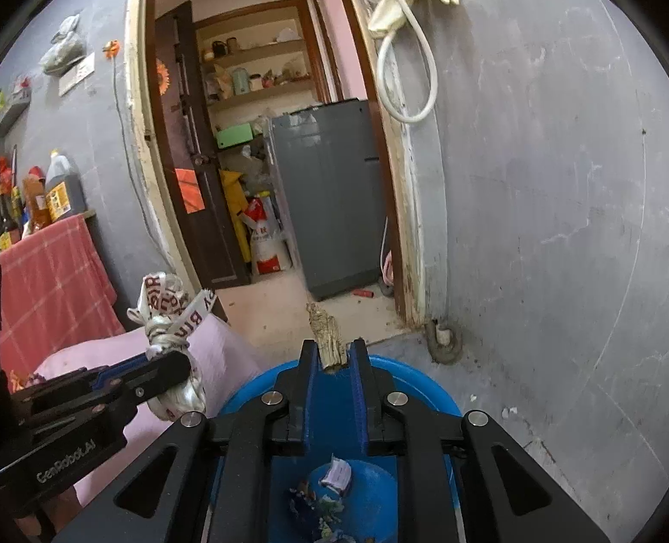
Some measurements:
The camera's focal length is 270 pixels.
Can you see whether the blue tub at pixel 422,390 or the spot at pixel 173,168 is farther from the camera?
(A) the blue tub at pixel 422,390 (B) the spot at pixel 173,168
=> B
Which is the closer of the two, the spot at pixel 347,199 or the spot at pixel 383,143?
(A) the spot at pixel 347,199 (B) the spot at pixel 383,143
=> B
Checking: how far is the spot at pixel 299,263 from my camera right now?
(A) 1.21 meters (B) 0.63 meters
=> A
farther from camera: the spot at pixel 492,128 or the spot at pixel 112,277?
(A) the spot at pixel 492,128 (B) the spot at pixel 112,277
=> B
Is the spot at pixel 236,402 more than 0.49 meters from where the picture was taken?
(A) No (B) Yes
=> A
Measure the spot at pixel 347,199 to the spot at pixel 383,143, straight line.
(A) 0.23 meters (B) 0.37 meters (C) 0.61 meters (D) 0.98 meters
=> B
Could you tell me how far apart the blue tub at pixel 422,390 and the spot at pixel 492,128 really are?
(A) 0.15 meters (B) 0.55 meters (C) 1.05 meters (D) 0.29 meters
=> B
